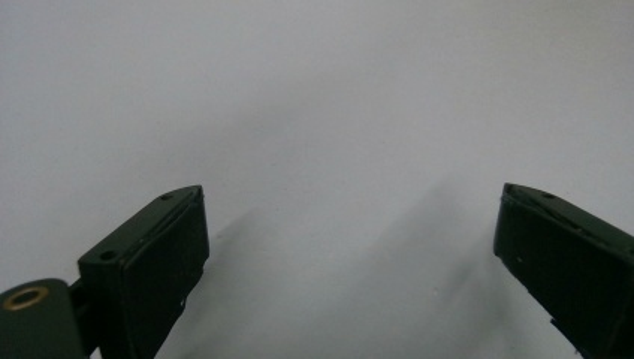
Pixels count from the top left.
By my estimate, the surface at (465, 202) is 4.6 inches from the camera.
The depth of the surface at (401, 308) is 3.9 inches.
From where the picture was taken, the surface at (151, 102) is about 5.4 inches away.
In camera coordinates, the surface at (226, 258) has a depth of 4.2 inches.
From the viewpoint of this photo, the surface at (41, 97) is 5.4 inches away.
From where the picture was taken, the surface at (290, 153) is about 5.0 inches away.
Looking through the camera, the surface at (604, 153) is about 5.1 inches away.
